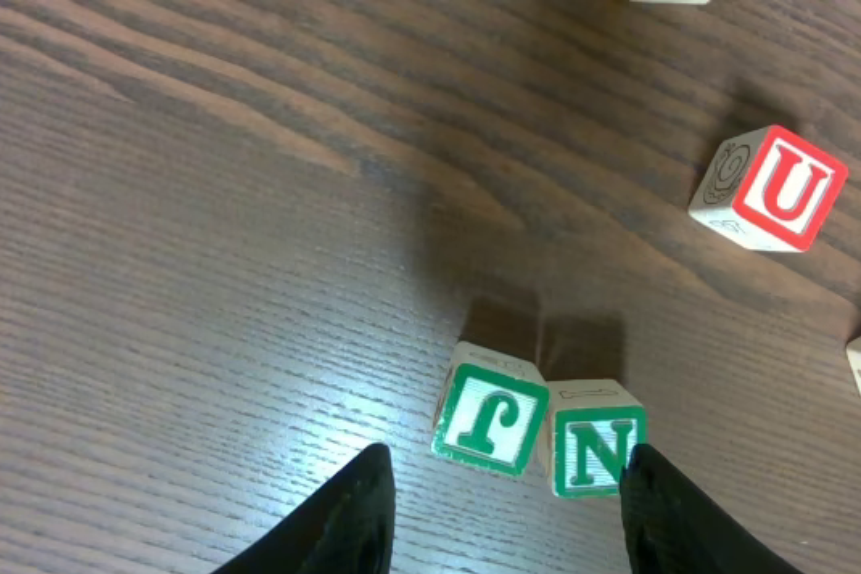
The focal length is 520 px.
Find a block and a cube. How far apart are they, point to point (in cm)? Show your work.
Block: pixel (763, 201), depth ≈ 16.0 cm
Cube: pixel (491, 409), depth ≈ 15.8 cm
Offset across the image ≈ 10.5 cm
Depth offset = 16.0 − 15.8 = 0.2 cm
Total distance = √(offset across the image² + depth offset²) = √(10.5² + 0.2²) = 10.5 cm
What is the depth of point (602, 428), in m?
0.162
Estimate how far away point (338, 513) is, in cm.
6.9
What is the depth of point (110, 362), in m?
0.173
